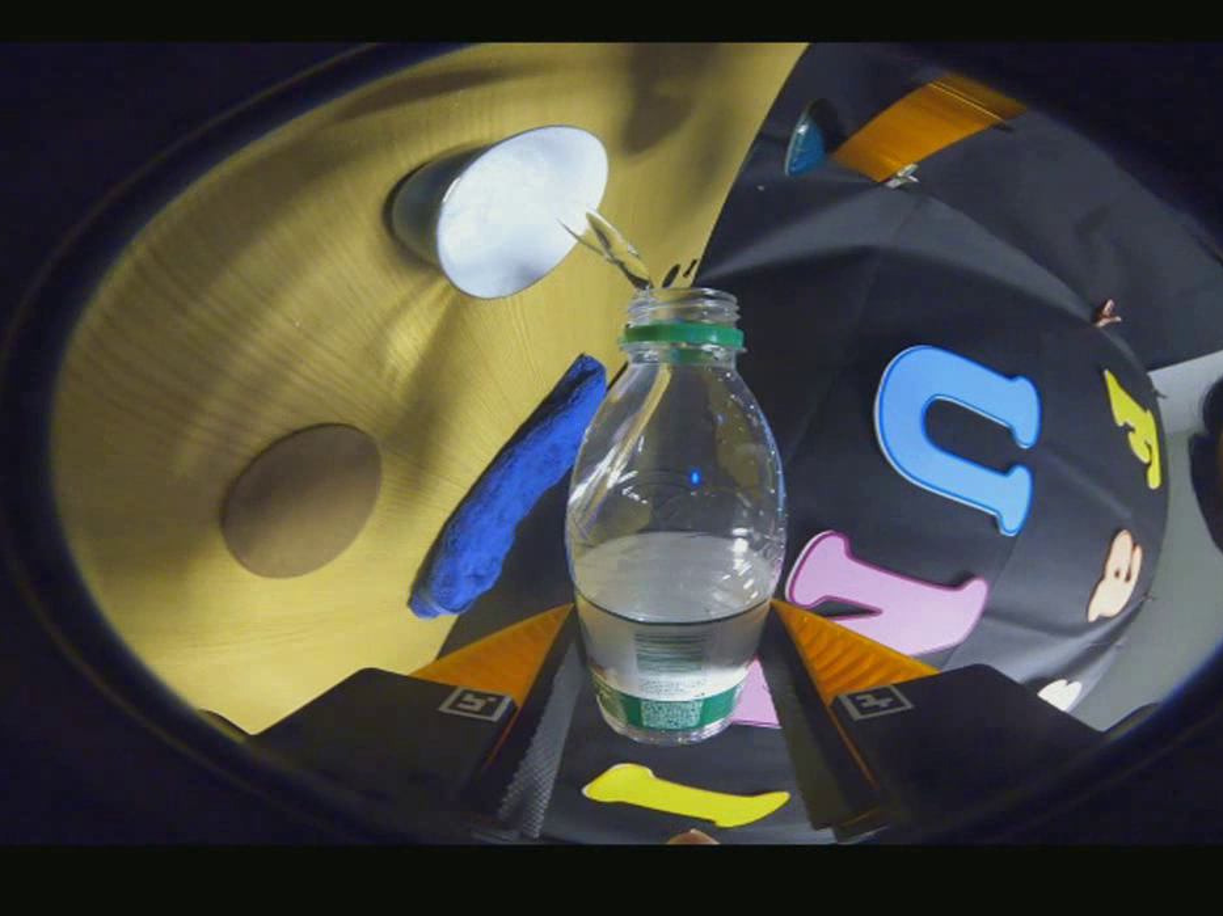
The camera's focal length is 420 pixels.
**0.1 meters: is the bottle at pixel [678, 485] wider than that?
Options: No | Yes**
No

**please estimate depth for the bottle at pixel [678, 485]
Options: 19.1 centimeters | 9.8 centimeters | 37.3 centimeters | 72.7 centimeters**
9.8 centimeters

